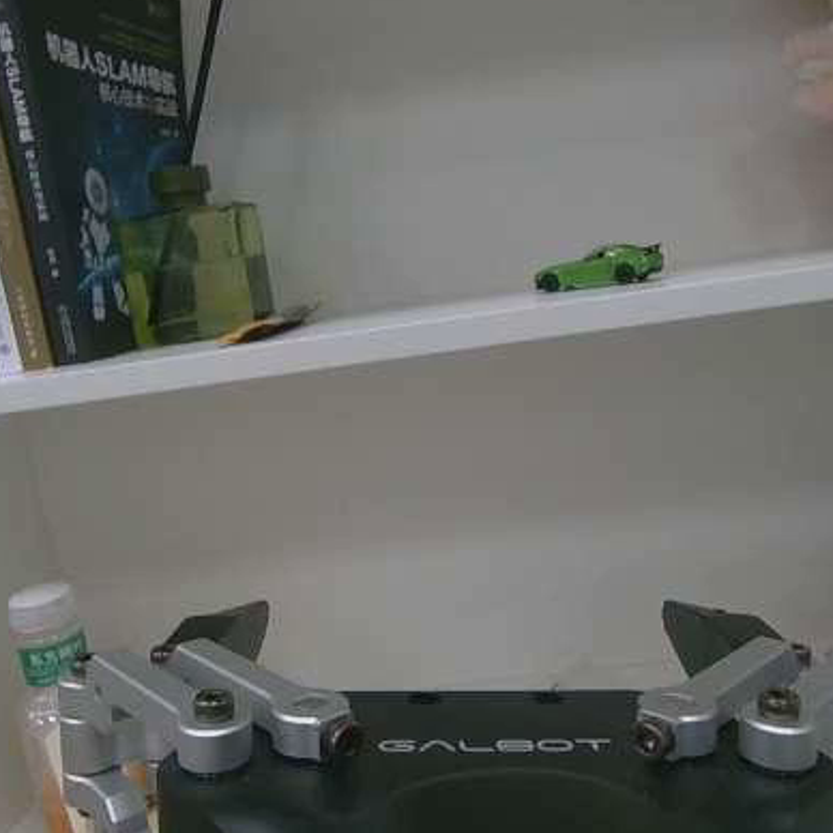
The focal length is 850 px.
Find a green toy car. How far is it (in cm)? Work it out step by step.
Pixel: (600, 267)
Edges: (532, 277), (664, 258)
Size in pixels = sqrt((664 - 532)**2 + (277 - 258)**2) = 133 px
Physical size ~ 8.3 cm
Depth = focal length * physical size / size in pixels = 850 * 8.3 / 133 = 53.0 cm
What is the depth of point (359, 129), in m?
0.671
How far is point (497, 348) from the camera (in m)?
0.700
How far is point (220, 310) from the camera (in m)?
0.578
